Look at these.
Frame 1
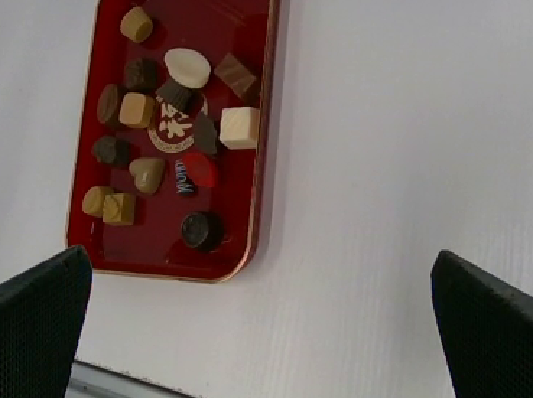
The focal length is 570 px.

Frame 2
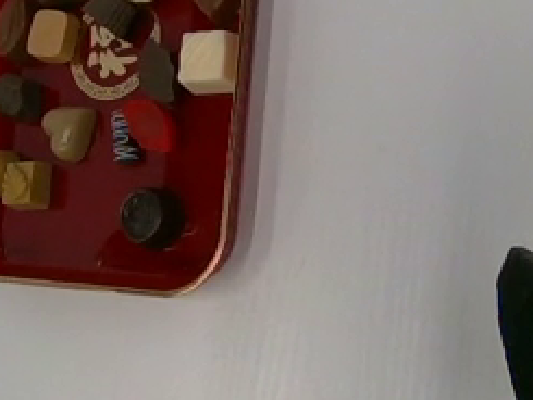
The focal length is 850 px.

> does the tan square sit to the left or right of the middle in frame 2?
left
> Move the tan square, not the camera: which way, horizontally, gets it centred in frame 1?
right
